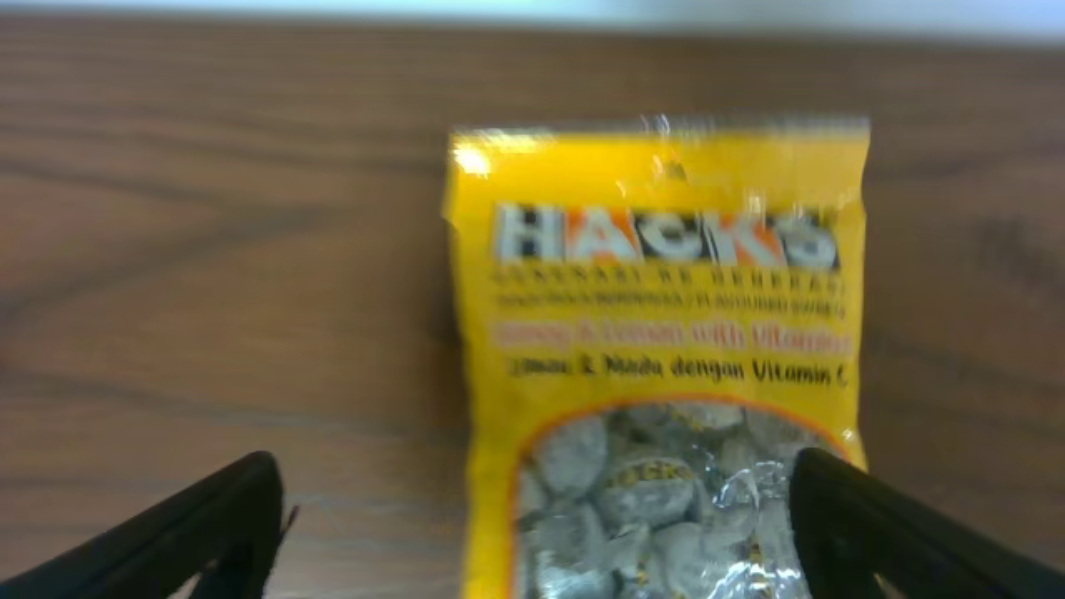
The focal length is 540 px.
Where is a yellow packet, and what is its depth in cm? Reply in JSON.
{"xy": [659, 238], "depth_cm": 13.6}
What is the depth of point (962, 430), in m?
0.154
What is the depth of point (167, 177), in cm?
15.9
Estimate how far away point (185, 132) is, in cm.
16.3
